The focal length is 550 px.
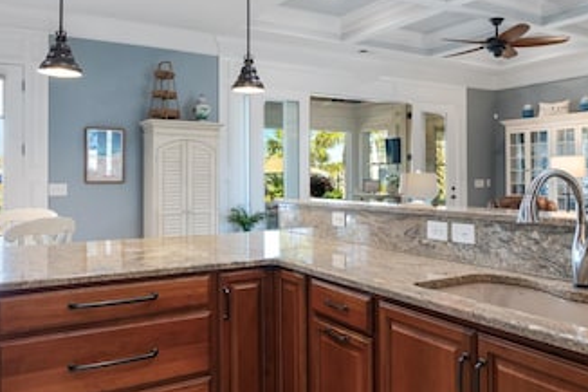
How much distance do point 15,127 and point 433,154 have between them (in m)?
5.46

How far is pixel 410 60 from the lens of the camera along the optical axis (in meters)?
7.49

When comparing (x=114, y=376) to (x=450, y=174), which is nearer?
(x=114, y=376)

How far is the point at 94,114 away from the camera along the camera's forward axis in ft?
18.1

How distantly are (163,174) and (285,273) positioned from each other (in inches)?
131

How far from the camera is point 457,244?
2.38m

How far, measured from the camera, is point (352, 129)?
29.1 ft

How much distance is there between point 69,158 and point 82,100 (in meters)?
0.57

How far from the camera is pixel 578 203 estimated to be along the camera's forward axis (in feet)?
5.74

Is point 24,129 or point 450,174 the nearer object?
point 24,129

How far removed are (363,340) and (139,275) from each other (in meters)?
0.92

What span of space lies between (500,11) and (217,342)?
4629 millimetres

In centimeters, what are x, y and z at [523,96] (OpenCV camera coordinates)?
(354, -153, 817)

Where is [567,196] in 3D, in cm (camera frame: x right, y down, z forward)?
(365, -1, 715)

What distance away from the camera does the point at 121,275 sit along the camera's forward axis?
7.38ft

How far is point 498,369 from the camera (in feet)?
4.96

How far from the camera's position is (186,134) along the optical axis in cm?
564

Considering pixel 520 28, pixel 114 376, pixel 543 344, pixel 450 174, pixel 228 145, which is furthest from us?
pixel 450 174

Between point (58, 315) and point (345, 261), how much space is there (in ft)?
3.77

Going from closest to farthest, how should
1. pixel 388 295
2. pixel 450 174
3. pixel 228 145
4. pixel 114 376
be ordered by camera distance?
1. pixel 388 295
2. pixel 114 376
3. pixel 228 145
4. pixel 450 174

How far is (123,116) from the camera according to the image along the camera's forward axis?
564 centimetres

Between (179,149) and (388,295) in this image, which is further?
(179,149)

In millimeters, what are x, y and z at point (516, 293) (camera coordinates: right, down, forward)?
(832, 359, 2032)
